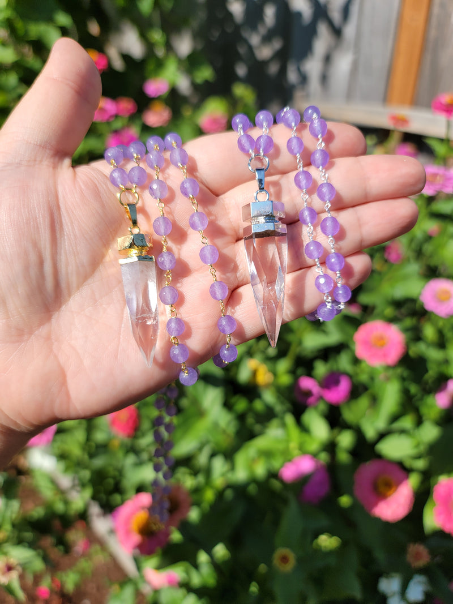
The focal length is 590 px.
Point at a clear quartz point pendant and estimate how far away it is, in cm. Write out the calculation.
Pixel: (266, 260)
Edge pixels: (256, 170), (273, 346)
Apparent span = √((273 - 256)² + (346 - 170)²) = 177 px
Actual span ≈ 6.2 cm
Distance = focal length × actual span / apparent span = 590 × 6.2 / 177 = 20.7 cm
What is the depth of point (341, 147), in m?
0.222
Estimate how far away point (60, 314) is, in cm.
21.0
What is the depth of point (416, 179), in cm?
21.5
